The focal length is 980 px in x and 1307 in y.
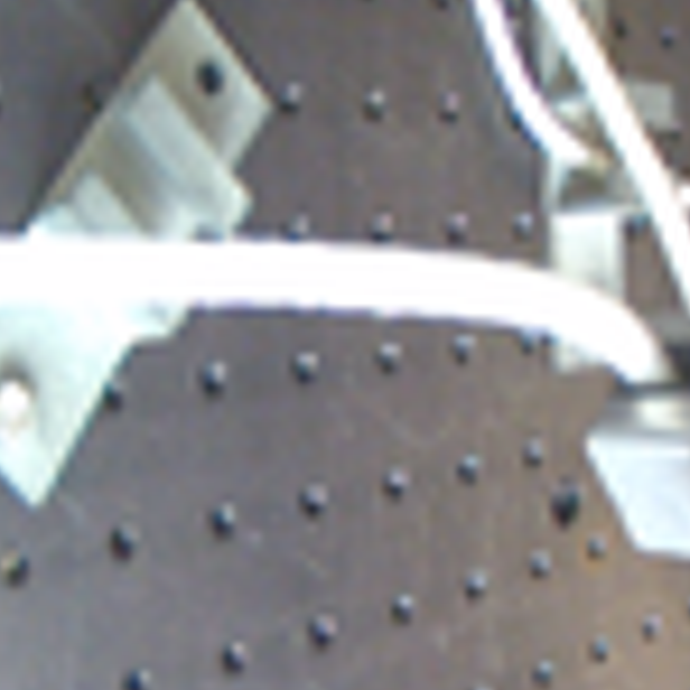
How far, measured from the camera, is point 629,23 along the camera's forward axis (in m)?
0.306

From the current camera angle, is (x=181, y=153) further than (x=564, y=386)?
No

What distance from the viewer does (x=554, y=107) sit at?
10.99 inches

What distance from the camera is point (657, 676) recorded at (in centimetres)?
30.7

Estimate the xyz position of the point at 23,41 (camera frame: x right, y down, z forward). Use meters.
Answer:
(-0.070, -0.049, 0.201)

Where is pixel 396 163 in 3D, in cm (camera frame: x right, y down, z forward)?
(1.3, -3.6, 25.4)

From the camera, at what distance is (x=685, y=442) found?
0.122 meters

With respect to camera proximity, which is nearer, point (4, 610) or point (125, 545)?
point (4, 610)

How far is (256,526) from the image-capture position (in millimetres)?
229

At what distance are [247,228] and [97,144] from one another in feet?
0.133

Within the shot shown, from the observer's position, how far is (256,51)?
0.762 feet

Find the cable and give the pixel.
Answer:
(265, 284)

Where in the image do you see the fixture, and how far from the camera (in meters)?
(116, 209), 0.182 meters

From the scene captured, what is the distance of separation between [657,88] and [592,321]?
0.624ft

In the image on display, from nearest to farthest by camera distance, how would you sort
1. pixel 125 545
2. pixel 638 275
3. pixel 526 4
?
pixel 125 545 < pixel 526 4 < pixel 638 275

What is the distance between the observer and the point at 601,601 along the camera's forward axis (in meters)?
0.292

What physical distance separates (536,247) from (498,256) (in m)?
0.015

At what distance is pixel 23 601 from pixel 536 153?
6.72 inches

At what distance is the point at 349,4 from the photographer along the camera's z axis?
0.247m
